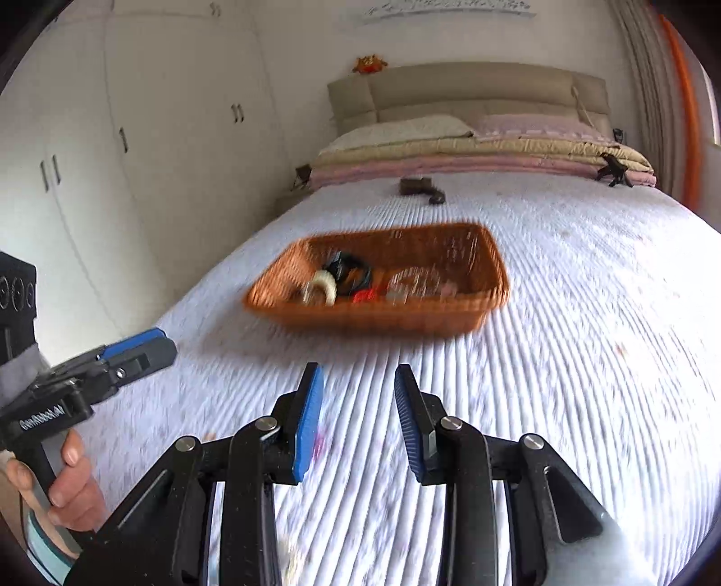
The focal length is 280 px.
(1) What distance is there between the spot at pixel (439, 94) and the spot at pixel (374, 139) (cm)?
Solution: Best guess: 65.5 centimeters.
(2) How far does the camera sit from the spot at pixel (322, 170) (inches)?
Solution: That's 46.0 inches.
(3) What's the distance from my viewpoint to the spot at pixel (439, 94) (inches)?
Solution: Approximately 49.2 inches.
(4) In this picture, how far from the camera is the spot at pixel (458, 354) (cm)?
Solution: Close to 25.4 centimeters.
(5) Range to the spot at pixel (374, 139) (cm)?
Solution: That's 108.9 centimeters.
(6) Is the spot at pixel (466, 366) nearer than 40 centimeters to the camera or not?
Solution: Yes
